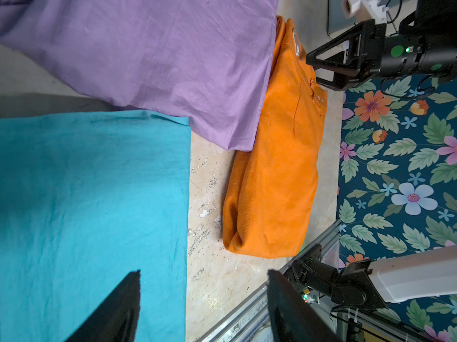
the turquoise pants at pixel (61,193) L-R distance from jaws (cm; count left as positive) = +10.1
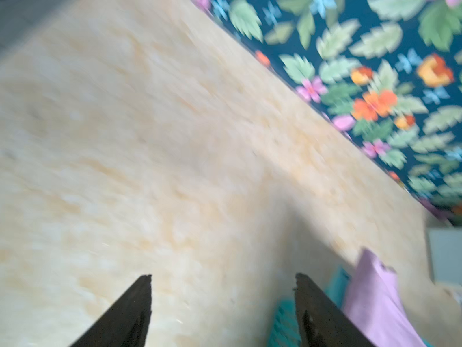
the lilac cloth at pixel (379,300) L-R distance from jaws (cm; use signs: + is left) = -16.3
